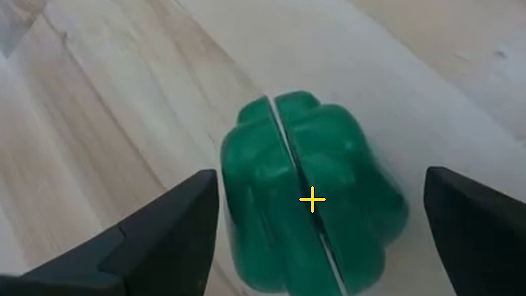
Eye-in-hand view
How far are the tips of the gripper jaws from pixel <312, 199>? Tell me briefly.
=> Estimated at 18mm.
